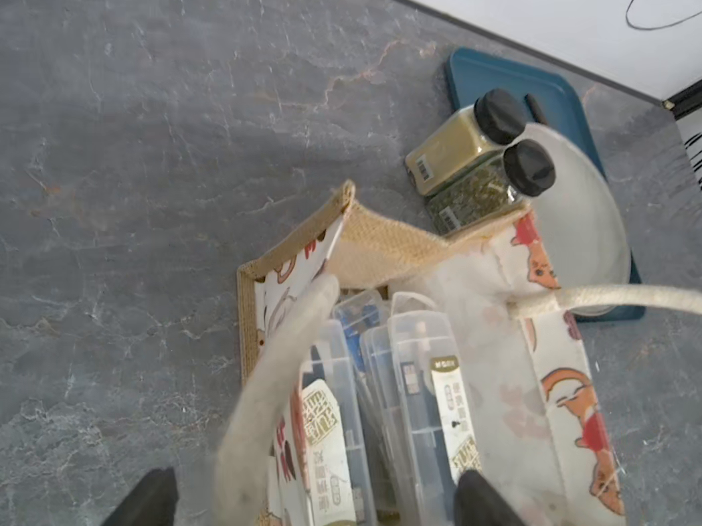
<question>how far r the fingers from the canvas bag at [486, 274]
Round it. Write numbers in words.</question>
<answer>twenty centimetres</answer>
